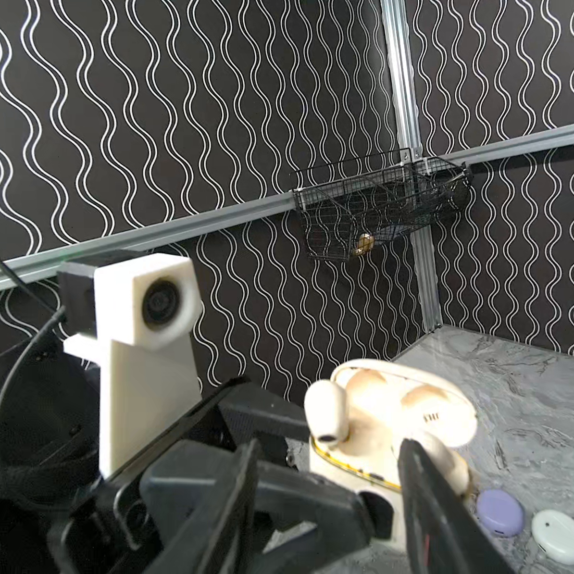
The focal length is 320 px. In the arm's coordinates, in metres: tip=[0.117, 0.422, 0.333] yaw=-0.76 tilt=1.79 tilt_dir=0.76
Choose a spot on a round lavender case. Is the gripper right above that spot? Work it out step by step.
Round lavender case: at (501, 515)
Spot straight below the gripper: (336, 508)
Gap right in the image ≈ 0.143 m
Gap up in the image ≈ 0.217 m, ignoring height (the point only appears below the landing spot because of the viewpoint)
Image right, in the arm's axes = (cos(yaw), sin(yaw)) = (cos(-0.76), sin(-0.76)) = (0.725, -0.689)
Image up, in the arm's axes = (-sin(yaw), cos(yaw)) = (0.689, 0.725)
Move = gap right × image right + gap up × image up = 0.143 × (0.725, -0.689) + 0.217 × (0.689, 0.725) = (0.253, 0.059) m
New position = tip + move = (0.117, 0.422) + (0.253, 0.059) = (0.370, 0.481) m
Distance to move = √(0.253² + 0.059²) = 0.260 m
Lined up (within 0.02 m)? 0.260 ≥ 0.02, so no
